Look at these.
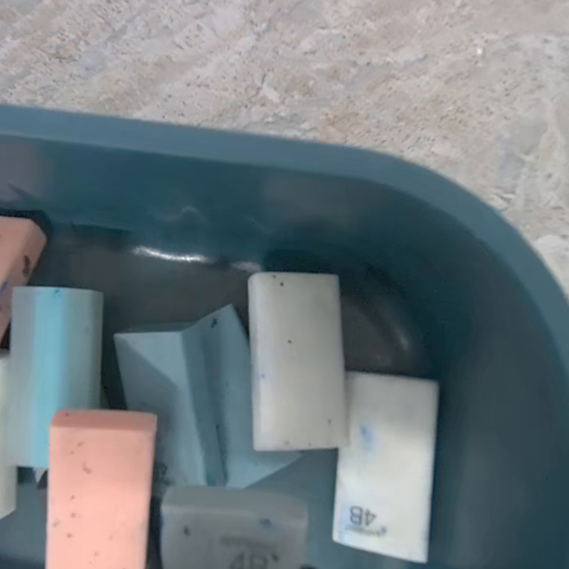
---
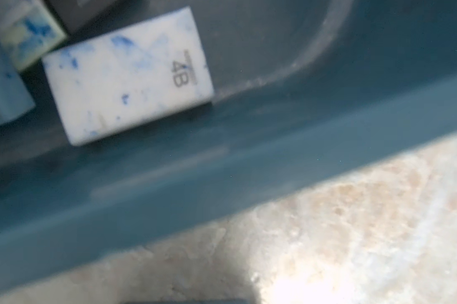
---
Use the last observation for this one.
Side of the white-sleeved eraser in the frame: left.
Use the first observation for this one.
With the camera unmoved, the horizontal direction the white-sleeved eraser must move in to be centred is left.
